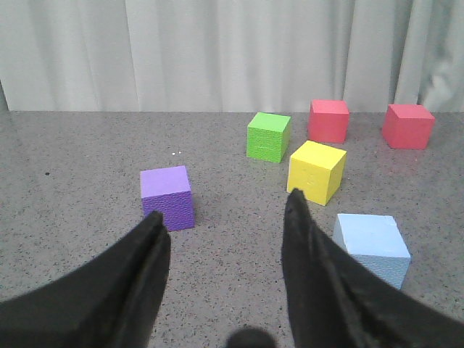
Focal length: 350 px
Q: If a ripple spread out evenly in all directions from the camera, which object would it pass first, the green cube located at x=270, y=130 or the resting block located at x=371, y=238?
A: The resting block.
Q: If the pink cube located at x=329, y=115 is tapped gently on its right side as the camera sees it, so it shifts a bit, are the purple cube located at x=167, y=191 and the pink cube located at x=329, y=115 further apart or closer together afterwards?
A: Closer together.
Q: Placing cropped thumbnails of the resting block located at x=371, y=238 and the purple cube located at x=167, y=191 side by side in their original left-to-right order, which would be at the left end, the resting block located at x=371, y=238 or the purple cube located at x=167, y=191?
A: The purple cube.
Q: Suppose someone mistakenly exchanged the positions of the green cube located at x=270, y=130 and the resting block located at x=371, y=238. Would the resting block located at x=371, y=238 end up on the right or left of the green cube located at x=270, y=130 from this camera's view?
A: Left.
Q: Rotating the image by a half turn, which half holds the pink cube located at x=329, y=115, left or right?
A: Left.
Q: If you covered the left half of this photo with your hand, would most of the yellow cube located at x=316, y=167 still be visible?
A: Yes.
